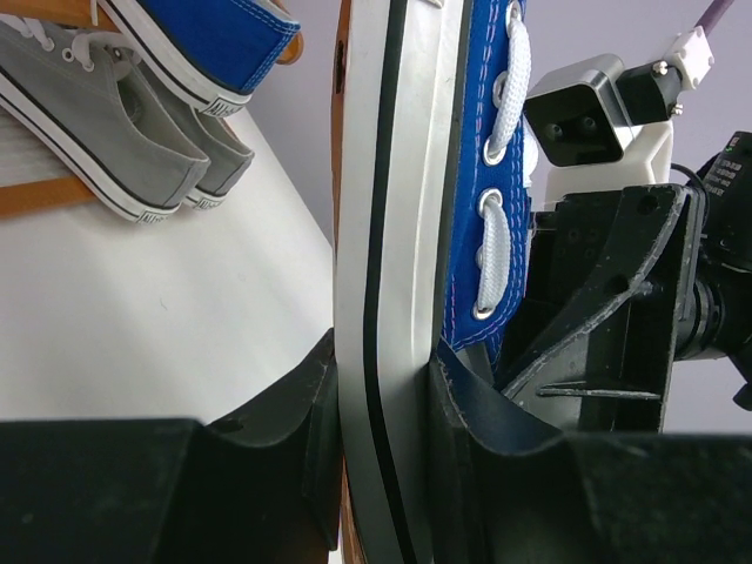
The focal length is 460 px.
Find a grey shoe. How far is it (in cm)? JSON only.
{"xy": [230, 158], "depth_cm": 40.9}
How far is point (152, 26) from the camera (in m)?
0.260
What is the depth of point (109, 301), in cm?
35.2
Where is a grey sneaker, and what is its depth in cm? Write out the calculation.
Position in the image: (72, 87)
Edge pixels: (53, 149), (132, 65)
Size in pixels = √((132 - 53)² + (149 - 65)²) = 115 px
True size ≈ 8.9 cm
Distance = focal length × true size / size in pixels = 460 × 8.9 / 115 = 35.6 cm
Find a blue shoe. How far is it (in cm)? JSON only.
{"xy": [213, 49], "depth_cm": 26.6}
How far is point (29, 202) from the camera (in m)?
0.321
